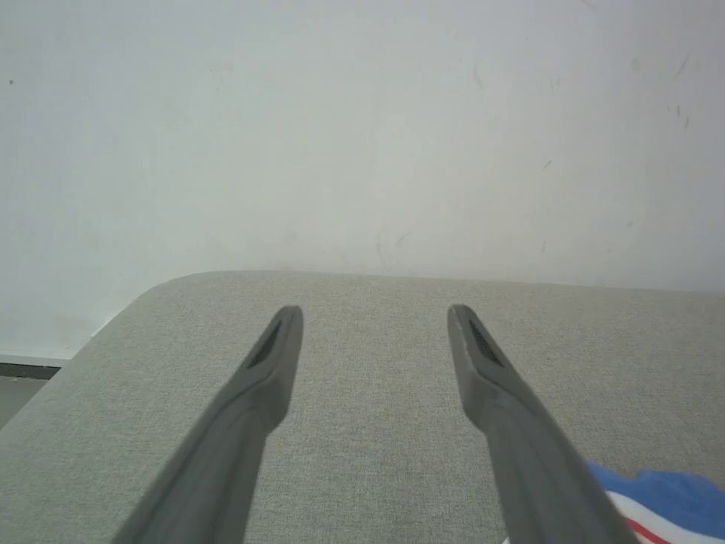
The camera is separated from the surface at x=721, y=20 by 406 mm.
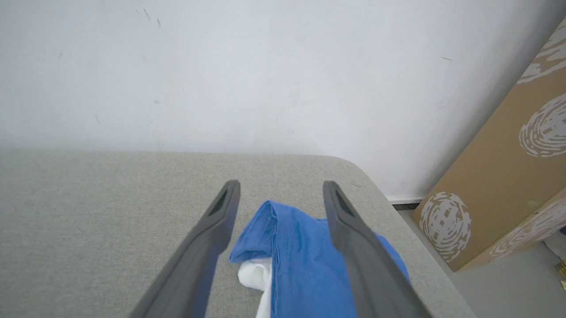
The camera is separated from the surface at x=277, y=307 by 179 mm.
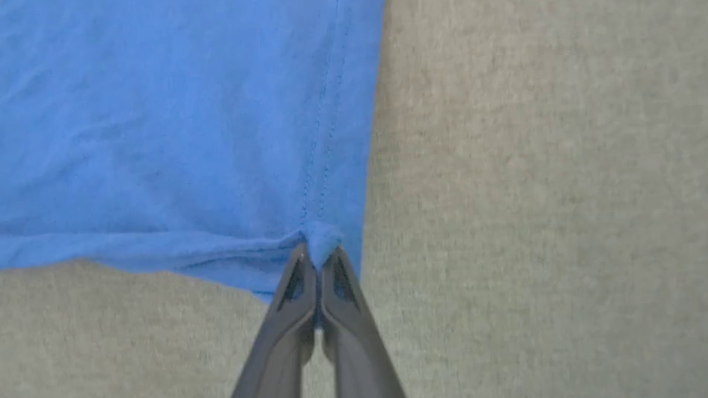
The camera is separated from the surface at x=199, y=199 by 137 mm.
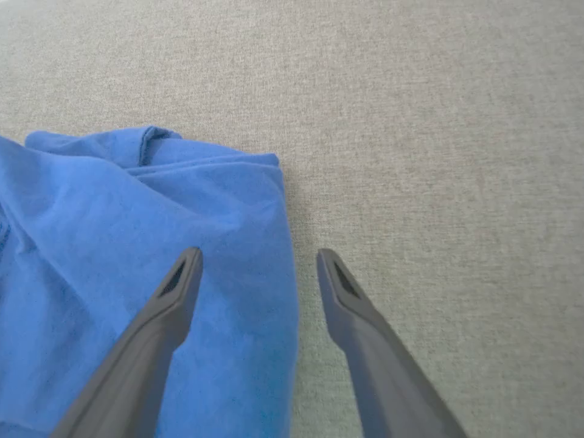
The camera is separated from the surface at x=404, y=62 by 187 mm.
